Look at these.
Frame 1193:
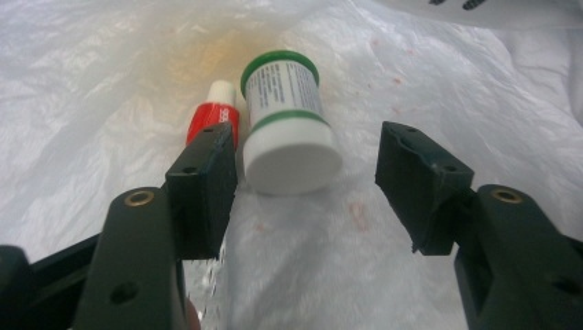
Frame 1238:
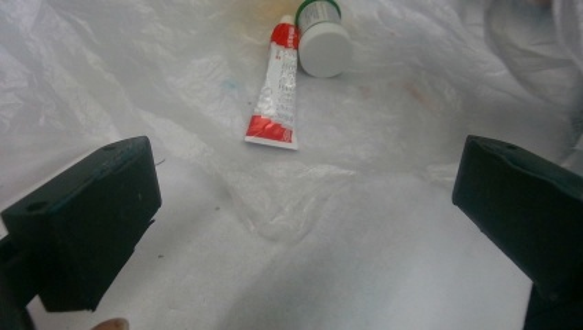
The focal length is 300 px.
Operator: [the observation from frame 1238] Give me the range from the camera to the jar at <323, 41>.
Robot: approx. 216 millimeters
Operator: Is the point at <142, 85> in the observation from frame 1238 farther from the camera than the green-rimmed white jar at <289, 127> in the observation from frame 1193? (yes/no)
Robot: yes
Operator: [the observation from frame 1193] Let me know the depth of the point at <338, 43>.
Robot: approx. 203 millimeters
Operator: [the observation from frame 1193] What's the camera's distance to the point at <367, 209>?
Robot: approx. 139 millimeters
